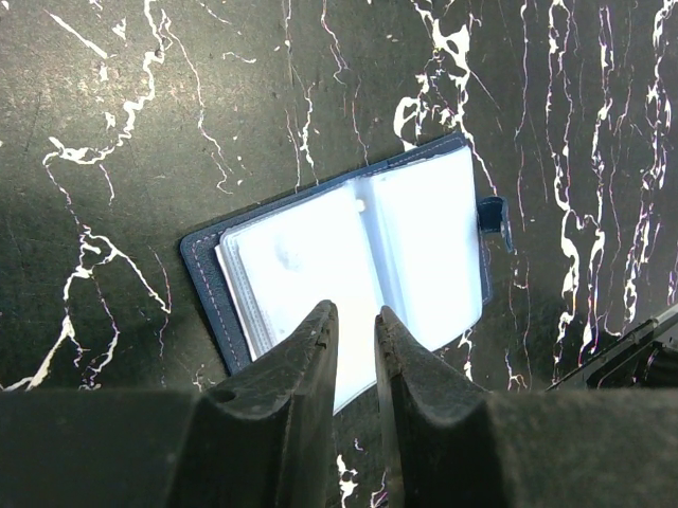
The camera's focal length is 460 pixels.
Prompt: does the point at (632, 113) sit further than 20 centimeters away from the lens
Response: yep

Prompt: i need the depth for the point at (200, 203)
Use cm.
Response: Along the camera's viewing axis, the point at (200, 203) is 17.4 centimeters out.

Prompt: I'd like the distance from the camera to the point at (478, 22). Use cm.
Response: The point at (478, 22) lies at roughly 24.3 centimeters from the camera.

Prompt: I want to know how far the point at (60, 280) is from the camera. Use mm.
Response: Seen from the camera, the point at (60, 280) lies at a depth of 153 millimeters.

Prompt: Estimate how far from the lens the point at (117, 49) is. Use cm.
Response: The distance from the camera to the point at (117, 49) is 15.2 centimeters.

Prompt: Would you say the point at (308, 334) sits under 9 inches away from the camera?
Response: yep

